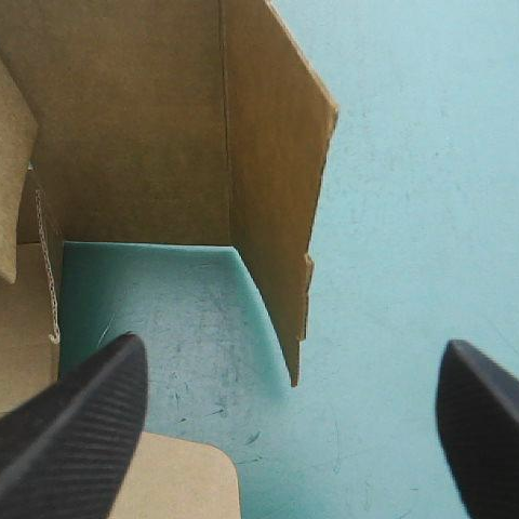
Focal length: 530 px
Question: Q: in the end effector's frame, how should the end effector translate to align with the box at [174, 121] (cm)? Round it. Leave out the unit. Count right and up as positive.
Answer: [-5, 3]

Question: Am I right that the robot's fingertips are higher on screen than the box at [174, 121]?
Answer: no

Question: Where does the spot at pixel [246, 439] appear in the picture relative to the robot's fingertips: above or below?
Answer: below

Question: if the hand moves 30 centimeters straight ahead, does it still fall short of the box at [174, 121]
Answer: no

